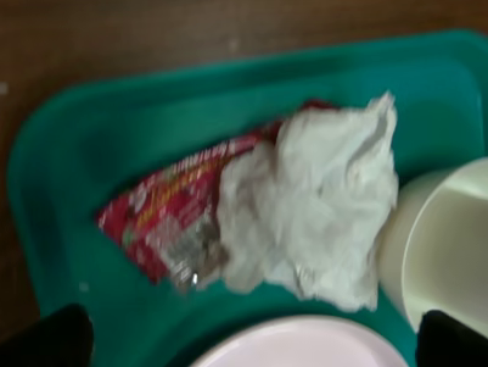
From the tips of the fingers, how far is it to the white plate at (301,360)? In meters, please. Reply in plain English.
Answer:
Straight-line range from the fingertips to the white plate at (301,360): 0.172 m.
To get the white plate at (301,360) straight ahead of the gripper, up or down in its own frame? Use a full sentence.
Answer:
In gripper coordinates, the vertical direction toward the white plate at (301,360) is down.
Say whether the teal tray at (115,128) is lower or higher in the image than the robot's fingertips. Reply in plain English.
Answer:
In the image, the teal tray at (115,128) appears higher than the robot's fingertips.
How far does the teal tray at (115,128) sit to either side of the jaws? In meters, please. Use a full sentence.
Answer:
The off-center distance of the teal tray at (115,128) from the gripper centerline is 0.072 m to the left.
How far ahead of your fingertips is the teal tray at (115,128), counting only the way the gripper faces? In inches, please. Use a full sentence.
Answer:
The forward distance from the fingertips along the approach axis to the teal tray at (115,128) is 5.0 in.
